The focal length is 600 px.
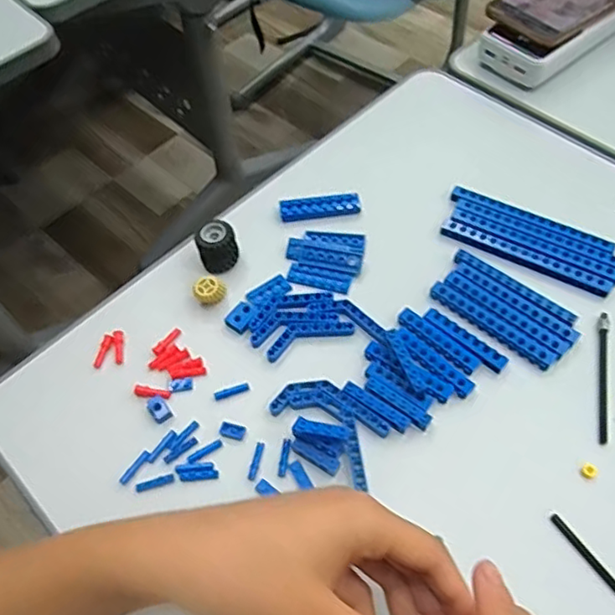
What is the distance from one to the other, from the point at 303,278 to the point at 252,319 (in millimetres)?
52

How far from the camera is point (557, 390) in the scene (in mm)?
392

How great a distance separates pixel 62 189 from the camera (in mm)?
1359

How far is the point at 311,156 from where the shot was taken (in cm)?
51.1

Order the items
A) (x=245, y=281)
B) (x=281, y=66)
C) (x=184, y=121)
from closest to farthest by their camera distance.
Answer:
(x=245, y=281) → (x=184, y=121) → (x=281, y=66)

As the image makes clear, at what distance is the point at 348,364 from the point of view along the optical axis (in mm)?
404

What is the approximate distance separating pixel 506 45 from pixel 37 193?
111.2 centimetres

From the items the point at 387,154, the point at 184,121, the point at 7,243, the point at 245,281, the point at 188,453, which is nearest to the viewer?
the point at 188,453

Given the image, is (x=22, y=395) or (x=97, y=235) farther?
(x=97, y=235)

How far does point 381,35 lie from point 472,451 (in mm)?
1474

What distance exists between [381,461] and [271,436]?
0.07m

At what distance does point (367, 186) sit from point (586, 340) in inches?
7.98

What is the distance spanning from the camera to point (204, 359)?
1.368ft

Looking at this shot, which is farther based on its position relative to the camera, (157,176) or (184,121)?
(157,176)

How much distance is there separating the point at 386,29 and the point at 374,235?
4.310ft

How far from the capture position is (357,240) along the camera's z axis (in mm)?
462

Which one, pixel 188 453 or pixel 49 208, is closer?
pixel 188 453

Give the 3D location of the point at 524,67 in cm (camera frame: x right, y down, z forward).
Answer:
(19.0, -21.0, 52.9)

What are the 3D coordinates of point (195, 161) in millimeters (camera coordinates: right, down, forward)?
(-271, -354, 1460)

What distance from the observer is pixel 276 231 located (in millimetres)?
473

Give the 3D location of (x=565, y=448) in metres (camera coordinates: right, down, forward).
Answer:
(0.158, 0.087, 0.371)

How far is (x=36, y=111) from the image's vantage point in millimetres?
1242

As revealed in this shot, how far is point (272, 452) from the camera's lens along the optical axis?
378mm
